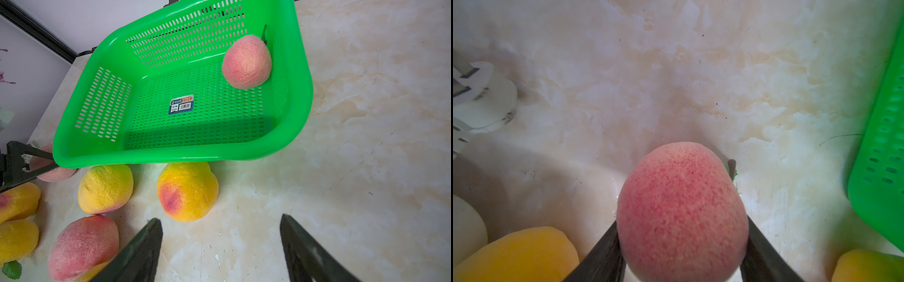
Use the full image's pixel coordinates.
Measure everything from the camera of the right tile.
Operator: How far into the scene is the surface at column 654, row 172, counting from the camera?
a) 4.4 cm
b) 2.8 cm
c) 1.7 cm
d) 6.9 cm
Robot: d) 6.9 cm
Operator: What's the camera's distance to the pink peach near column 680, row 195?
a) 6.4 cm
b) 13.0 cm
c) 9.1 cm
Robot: a) 6.4 cm
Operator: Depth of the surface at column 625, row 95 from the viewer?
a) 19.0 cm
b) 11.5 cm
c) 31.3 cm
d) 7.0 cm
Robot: b) 11.5 cm
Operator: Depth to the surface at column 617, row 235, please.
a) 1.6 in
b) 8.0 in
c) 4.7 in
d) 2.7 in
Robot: d) 2.7 in
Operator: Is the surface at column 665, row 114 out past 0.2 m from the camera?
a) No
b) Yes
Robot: a) No
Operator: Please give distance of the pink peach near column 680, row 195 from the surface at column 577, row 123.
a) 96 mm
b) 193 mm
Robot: a) 96 mm
